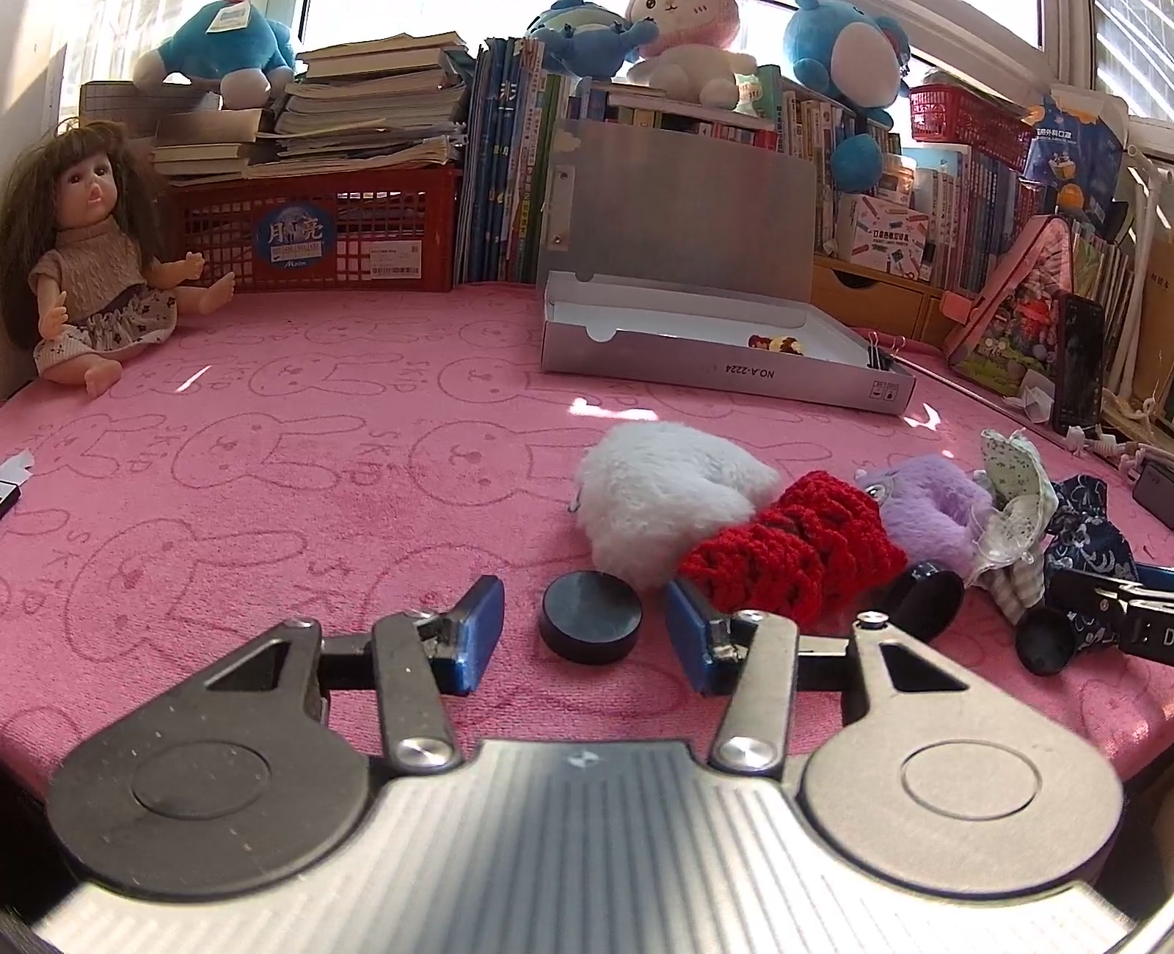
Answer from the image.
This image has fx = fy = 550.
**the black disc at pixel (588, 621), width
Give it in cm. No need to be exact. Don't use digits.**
three centimetres

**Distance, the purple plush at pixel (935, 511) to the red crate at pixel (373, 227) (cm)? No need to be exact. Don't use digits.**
fifty-seven centimetres

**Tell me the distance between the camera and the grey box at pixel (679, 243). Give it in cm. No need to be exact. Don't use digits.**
fifty-seven centimetres

